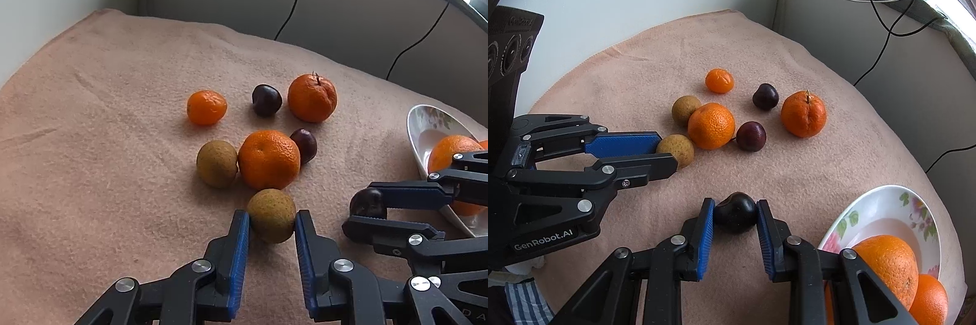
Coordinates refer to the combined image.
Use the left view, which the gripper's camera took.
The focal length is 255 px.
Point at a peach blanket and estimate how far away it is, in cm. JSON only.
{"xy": [70, 166], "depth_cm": 11.9}
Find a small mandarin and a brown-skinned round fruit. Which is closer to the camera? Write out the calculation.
Small mandarin: at (207, 107), depth ≈ 16.3 cm
Brown-skinned round fruit: at (271, 215), depth ≈ 12.0 cm
Comparison: 12.0 < 16.3
Closer: brown-skinned round fruit
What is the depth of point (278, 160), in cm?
13.9
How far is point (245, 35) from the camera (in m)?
0.28
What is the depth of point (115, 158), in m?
0.13
